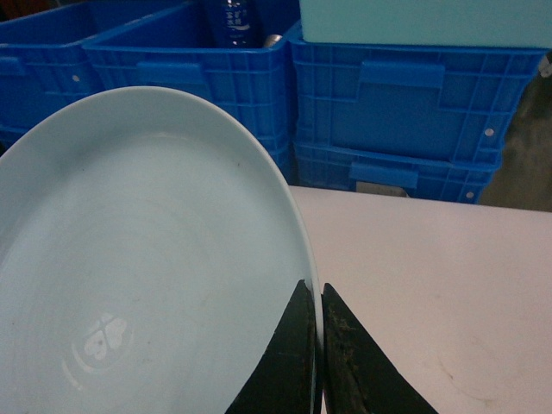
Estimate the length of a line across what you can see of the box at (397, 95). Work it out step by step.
Physical size ≈ 29.1 cm
Opposite edges: (297, 85), (516, 107)
Size in the image = √((516 − 297)² + (107 − 85)²) = 220 px
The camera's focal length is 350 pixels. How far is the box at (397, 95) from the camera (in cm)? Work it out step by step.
Distance from the camera = focal length × physical size / size in the image = 350 × 29.1 / 220 = 46.3 cm
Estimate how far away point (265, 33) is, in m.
0.81
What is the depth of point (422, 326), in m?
0.36
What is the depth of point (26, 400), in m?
0.12
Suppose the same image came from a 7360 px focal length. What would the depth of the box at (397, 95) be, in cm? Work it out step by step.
Distance from the camera = focal length × physical size / size in the image = 7360 × 29.1 / 220 = 973.5 cm
